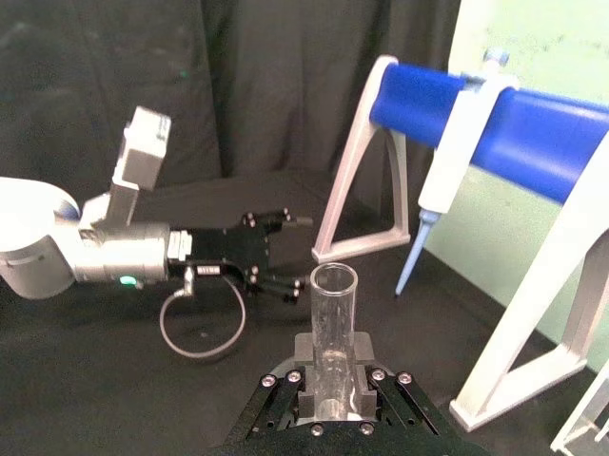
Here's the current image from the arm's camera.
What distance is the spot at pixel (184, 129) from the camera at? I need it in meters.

Approx. 0.702 m.

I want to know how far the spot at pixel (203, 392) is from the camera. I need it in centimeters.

Approx. 35.7 cm.

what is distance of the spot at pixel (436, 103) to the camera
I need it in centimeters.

Approx. 37.2 cm.

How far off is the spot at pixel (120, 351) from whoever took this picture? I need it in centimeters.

Approx. 39.4 cm.

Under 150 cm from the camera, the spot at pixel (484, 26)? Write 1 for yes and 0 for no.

1

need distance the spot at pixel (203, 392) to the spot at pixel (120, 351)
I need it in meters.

Approx. 0.108 m.

